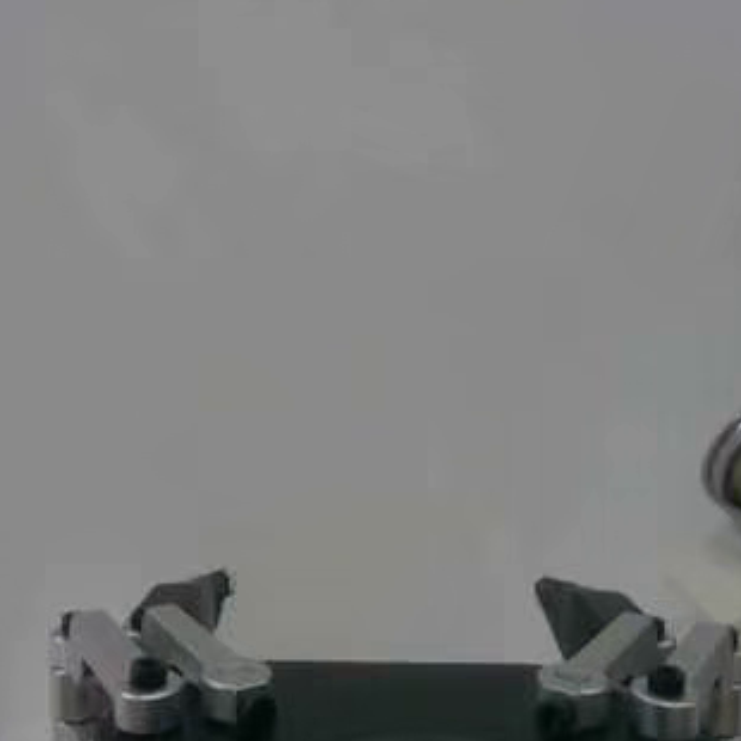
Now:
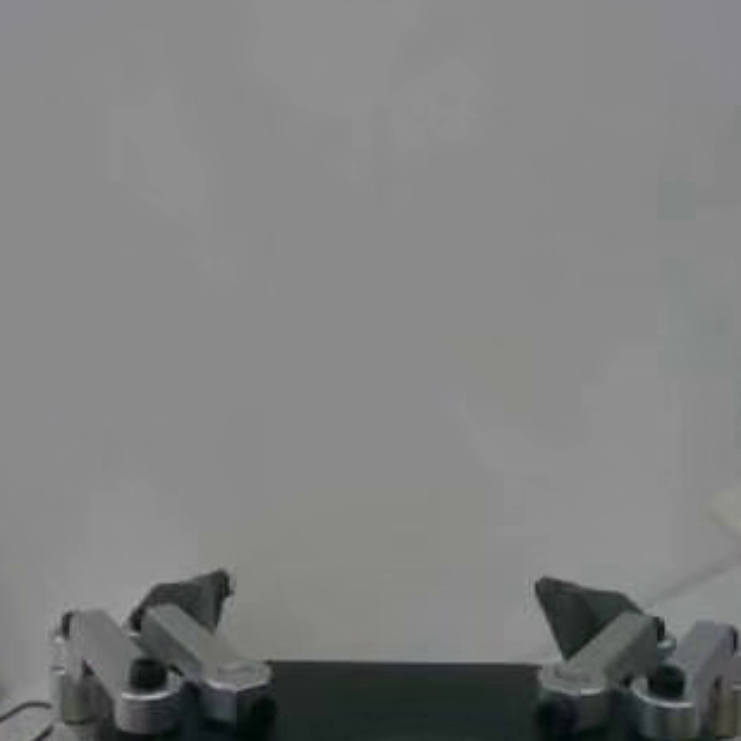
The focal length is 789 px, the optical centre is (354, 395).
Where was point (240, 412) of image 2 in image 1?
[205, 465]
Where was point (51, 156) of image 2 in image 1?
[17, 207]
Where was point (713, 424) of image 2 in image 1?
[678, 480]
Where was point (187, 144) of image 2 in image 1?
[155, 197]
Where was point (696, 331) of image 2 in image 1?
[660, 387]
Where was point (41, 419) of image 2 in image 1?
[1, 471]
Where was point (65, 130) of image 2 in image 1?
[32, 181]
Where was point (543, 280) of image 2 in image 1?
[509, 337]
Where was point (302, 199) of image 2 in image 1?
[269, 253]
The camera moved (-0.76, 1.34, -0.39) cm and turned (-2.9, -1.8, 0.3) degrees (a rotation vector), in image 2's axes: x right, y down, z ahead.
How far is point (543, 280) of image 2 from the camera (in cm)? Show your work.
In image 1: (509, 337)
Lens distortion: small
With the camera's turn undone = (509, 337) rotated by (2.9, 1.8, -0.3) degrees = (535, 295)
Parallax in y = 295 − 280 = 15 px
Pixels from centre = 295 − 395 = -100 px
Depth = (focal length × move down − pixels from centre × move ahead) / parallax = (789 × 1.34 − (-100) × (-0.39)) / 15 = (1057.26 − 39) / 15 = 1018.26 / 15 = 67.9 cm
